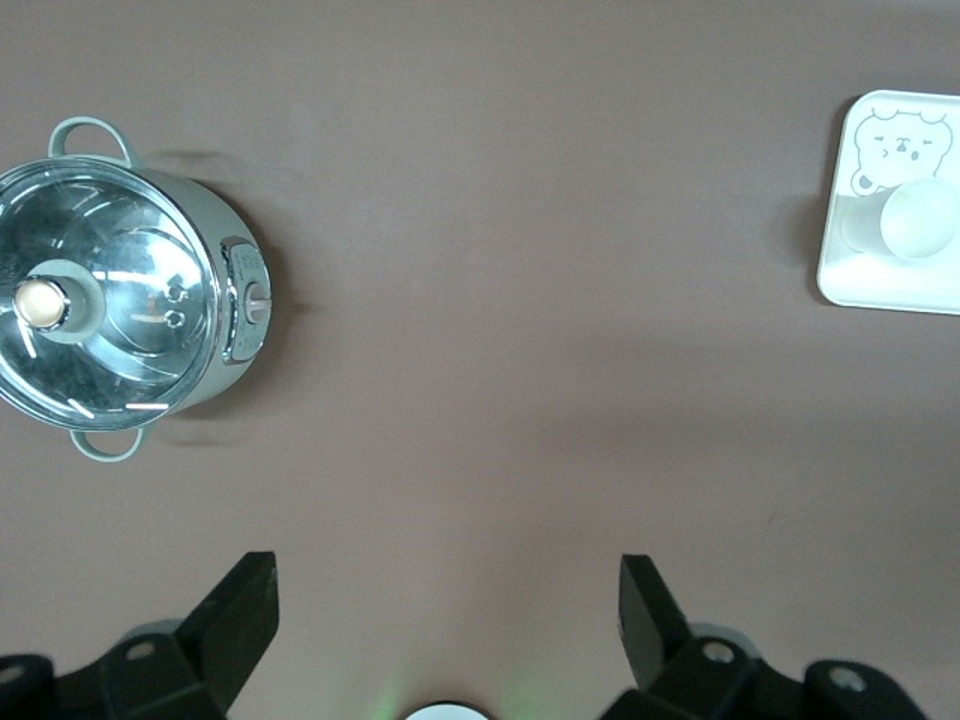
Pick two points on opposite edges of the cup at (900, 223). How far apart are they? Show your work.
Physical size ≈ 6.9 cm
Endpoints: (900, 185), (900, 257)
Size in pixels = 257 - 185 = 72 px
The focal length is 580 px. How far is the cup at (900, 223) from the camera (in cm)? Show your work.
Depth = focal length · physical size / size in pixels = 580 · 6.9 / 72 = 55.6 cm
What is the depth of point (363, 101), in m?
0.606
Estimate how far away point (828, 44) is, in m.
0.595
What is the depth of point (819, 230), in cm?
62.7
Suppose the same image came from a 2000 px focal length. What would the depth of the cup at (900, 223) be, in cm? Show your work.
Depth = focal length · physical size / size in pixels = 2000 · 6.9 / 72 = 191.7 cm
